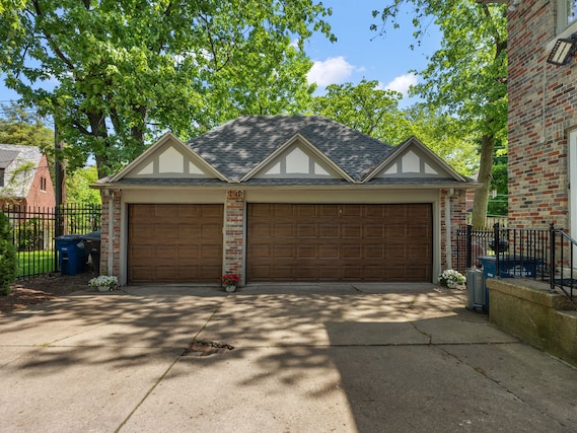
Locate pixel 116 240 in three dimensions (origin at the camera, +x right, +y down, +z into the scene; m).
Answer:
(-4.69, 0.66, 8.42)

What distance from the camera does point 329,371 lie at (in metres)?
3.55

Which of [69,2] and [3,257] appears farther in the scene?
[69,2]

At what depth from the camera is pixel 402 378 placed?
11.2 feet

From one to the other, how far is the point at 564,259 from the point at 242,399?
5.44 m

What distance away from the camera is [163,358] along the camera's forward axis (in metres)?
3.89

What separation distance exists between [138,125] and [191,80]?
9.81 feet

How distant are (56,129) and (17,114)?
27707 mm

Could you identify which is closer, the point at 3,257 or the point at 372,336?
the point at 372,336

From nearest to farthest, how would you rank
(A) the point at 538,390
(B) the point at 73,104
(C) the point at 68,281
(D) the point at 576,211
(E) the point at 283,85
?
(A) the point at 538,390 → (D) the point at 576,211 → (C) the point at 68,281 → (B) the point at 73,104 → (E) the point at 283,85

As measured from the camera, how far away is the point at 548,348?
4098 mm

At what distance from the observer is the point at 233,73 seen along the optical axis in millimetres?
14075

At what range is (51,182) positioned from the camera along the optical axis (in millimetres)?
28415

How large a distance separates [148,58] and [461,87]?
583 inches

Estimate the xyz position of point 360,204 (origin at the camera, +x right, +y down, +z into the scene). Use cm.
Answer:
(204, -34, 886)

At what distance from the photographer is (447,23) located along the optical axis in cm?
1554

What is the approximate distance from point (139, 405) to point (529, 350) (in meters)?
4.78

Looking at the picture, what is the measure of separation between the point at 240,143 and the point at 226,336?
7.43 meters

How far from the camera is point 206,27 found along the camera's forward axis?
12.7 metres

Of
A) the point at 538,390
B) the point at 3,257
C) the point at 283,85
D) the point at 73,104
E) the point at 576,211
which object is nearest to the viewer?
the point at 538,390

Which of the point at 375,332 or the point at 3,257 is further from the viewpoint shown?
the point at 3,257

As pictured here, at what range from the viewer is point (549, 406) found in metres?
2.90

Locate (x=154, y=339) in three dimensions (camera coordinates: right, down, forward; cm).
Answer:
(-197, 180, 456)
